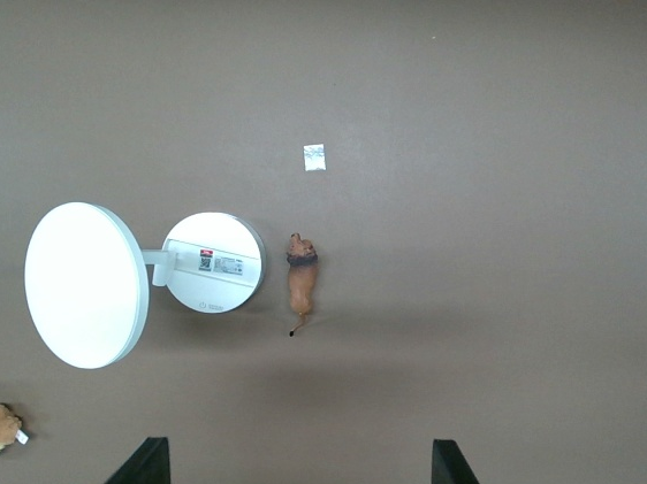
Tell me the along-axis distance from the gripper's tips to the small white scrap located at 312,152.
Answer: ~38.3 cm
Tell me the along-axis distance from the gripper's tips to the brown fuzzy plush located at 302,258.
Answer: ~31.6 cm
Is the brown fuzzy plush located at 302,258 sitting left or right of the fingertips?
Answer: Left
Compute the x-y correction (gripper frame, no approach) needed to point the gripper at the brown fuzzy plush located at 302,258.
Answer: 2.0 cm to the left, then 5.9 cm up
